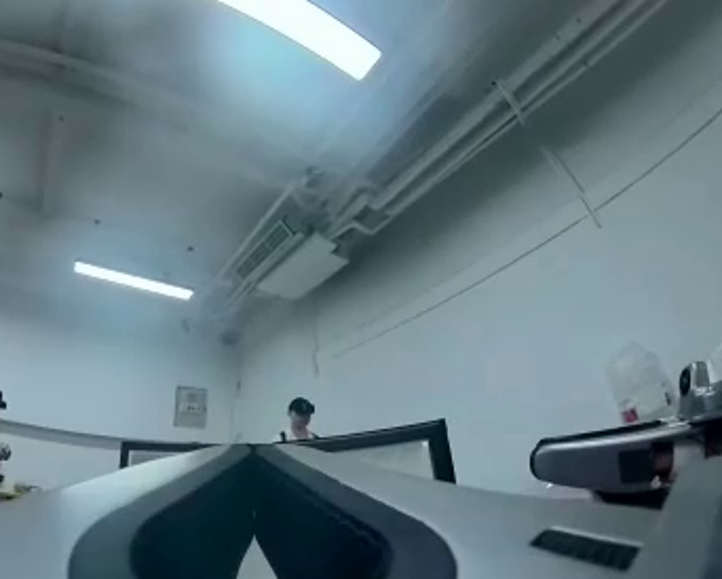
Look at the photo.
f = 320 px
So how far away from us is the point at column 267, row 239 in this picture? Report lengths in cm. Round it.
Maybe 278 cm.
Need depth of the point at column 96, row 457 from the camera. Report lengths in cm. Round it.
Roughly 271 cm from the viewpoint.
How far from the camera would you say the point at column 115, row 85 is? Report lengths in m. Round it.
Its depth is about 1.62 m.
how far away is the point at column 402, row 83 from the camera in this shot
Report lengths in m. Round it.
Approximately 2.36 m.
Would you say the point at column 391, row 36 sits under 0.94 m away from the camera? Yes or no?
no
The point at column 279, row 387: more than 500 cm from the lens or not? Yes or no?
no
